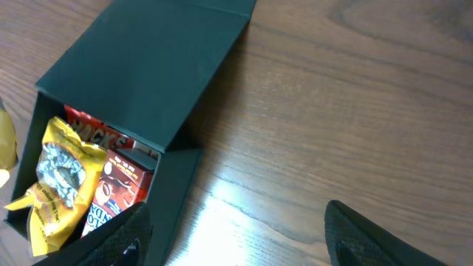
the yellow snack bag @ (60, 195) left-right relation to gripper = Left
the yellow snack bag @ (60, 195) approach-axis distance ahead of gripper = 16.5 centimeters
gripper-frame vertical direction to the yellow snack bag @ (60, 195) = Down
